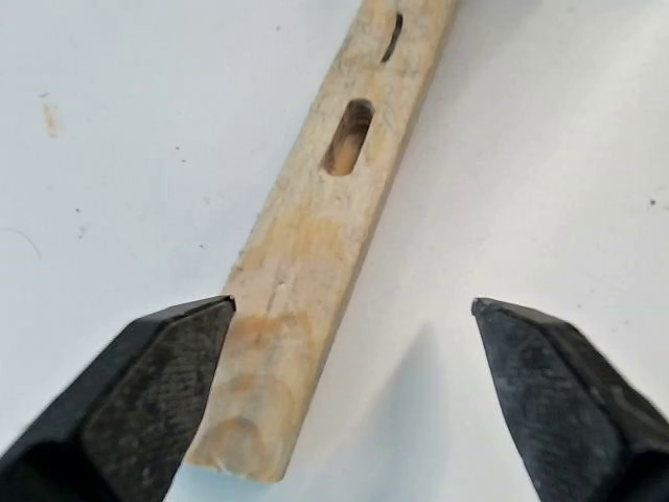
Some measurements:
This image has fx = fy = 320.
In terms of depth, which comes first from the camera: the spot at (400,356) or the spot at (250,155)? Answer: Looks like the spot at (400,356).
The spot at (286,312) or the spot at (222,218): which one is farther away from the camera? Answer: The spot at (222,218), by depth.
More than 20 centimeters between the camera and the spot at (228,288)? Answer: no
distance from camera to the spot at (160,371)? In centimetres, please. Round it. Answer: Estimated at 6 centimeters.
